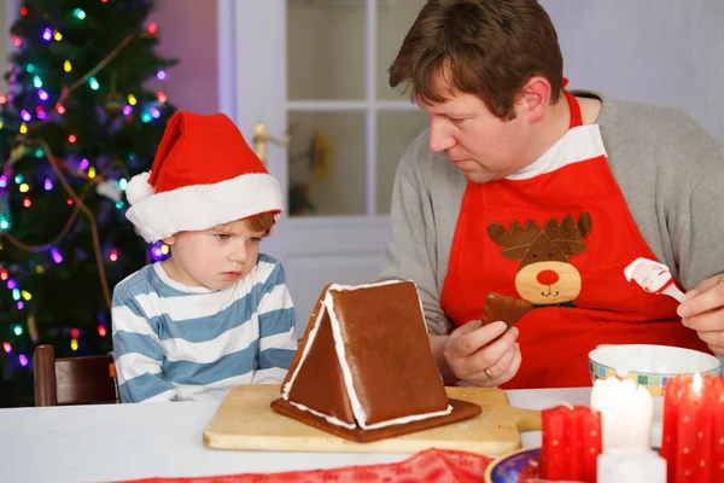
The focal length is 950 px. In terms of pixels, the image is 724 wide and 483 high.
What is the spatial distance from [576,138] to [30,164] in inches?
85.2

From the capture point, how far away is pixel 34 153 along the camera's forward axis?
3232 mm

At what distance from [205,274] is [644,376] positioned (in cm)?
80

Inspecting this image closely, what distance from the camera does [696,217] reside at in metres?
1.61

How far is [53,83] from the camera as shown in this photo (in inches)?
127

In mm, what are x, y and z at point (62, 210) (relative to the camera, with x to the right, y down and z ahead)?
(-1033, -106, 3279)

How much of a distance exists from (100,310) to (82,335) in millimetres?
103

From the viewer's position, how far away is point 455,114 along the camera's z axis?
61.0 inches

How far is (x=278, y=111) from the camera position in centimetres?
333

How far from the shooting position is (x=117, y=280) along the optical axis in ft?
10.9

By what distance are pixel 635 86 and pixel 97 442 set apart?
6.91 feet

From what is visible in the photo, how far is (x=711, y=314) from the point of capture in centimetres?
138

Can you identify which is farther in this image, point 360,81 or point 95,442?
point 360,81

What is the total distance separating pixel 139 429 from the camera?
4.08 feet

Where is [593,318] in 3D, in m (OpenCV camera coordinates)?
(0.41, 0.13, 1.67)

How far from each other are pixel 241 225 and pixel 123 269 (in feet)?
5.66

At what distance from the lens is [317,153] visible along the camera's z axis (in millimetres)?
3443

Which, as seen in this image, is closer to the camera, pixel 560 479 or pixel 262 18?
pixel 560 479

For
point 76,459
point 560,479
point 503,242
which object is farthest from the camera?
point 503,242

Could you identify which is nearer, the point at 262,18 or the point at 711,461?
the point at 711,461

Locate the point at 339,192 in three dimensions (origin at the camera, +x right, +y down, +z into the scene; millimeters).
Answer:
(-82, -179, 3494)

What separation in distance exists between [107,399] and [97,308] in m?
1.76

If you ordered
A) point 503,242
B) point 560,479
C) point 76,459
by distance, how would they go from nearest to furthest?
point 560,479 → point 76,459 → point 503,242
